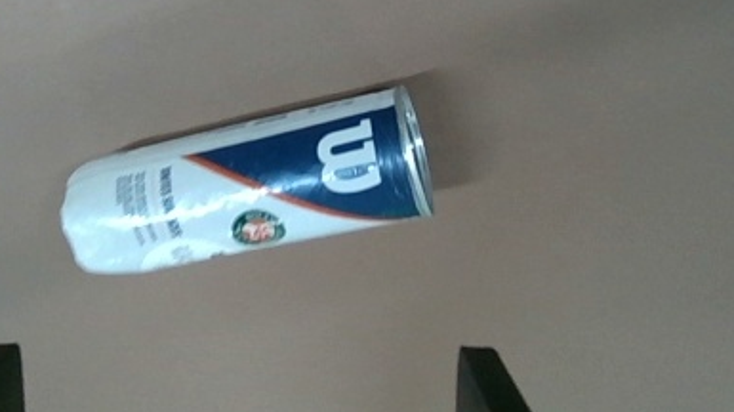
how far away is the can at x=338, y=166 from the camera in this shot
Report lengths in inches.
15.1 in
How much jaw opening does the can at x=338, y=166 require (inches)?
2.8 in
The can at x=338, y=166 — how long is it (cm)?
21.1 cm
